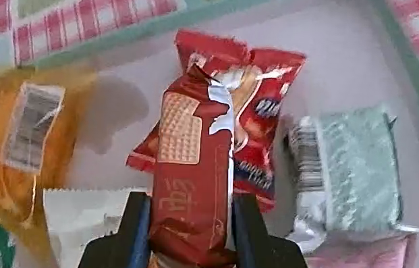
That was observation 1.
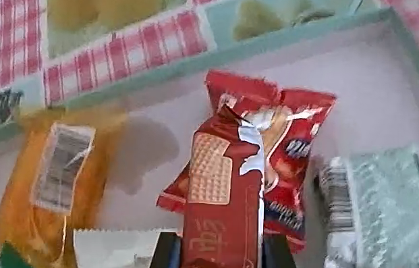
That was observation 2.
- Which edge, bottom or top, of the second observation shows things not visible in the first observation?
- top
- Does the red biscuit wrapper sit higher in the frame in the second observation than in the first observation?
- no
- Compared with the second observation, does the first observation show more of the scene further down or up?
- down
